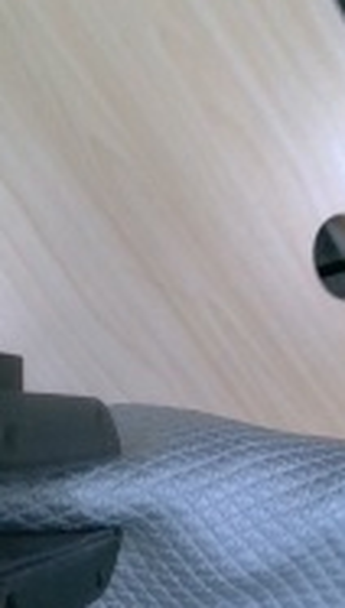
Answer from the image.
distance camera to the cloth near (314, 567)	11.6 cm
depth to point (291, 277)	40.8 cm
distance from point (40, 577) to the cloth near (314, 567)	5.8 cm
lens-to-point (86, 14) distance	36.1 cm
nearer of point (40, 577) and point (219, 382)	point (40, 577)
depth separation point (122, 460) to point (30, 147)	23.8 cm
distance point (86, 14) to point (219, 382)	19.1 cm
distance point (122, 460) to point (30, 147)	26.3 cm
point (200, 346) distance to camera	37.5 cm
